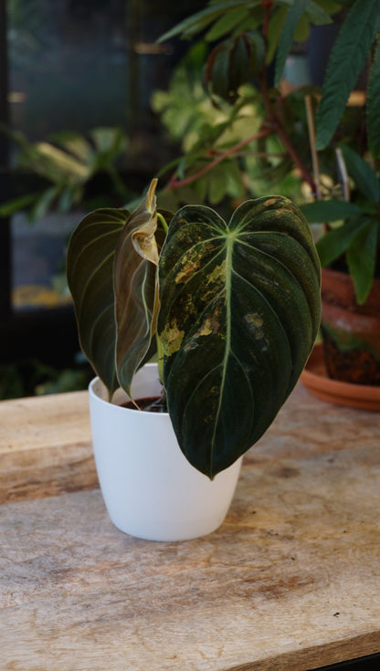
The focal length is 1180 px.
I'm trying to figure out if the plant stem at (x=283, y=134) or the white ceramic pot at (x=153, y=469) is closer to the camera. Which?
The white ceramic pot is nearer the lens.

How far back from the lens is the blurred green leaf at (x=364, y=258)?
Looks like 118.4 centimeters.

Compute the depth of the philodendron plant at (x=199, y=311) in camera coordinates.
It's roughly 88.8 centimeters from the lens.

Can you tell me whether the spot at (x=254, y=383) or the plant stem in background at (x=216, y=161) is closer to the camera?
That's the spot at (x=254, y=383).

